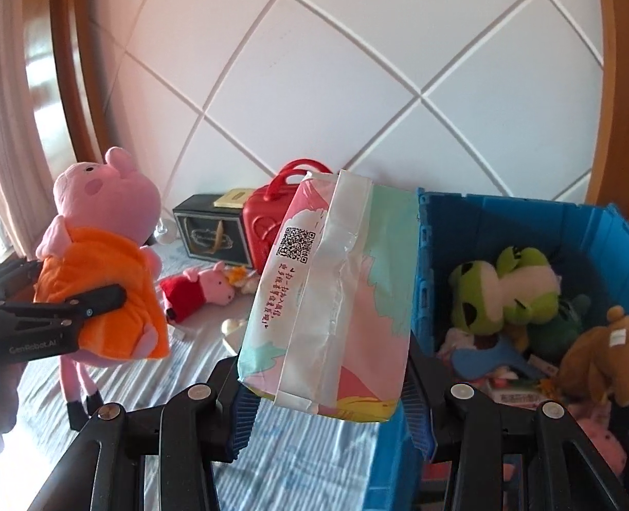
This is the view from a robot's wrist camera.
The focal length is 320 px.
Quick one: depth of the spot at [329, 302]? approximately 8.7 centimeters
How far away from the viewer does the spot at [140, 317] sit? approximately 21.2 centimeters
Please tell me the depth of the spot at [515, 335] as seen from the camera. approximately 48.1 centimeters
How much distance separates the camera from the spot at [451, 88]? approximately 58.3 centimeters
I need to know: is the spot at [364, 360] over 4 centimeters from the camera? yes
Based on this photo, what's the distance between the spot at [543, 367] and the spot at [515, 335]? approximately 8.5 centimeters
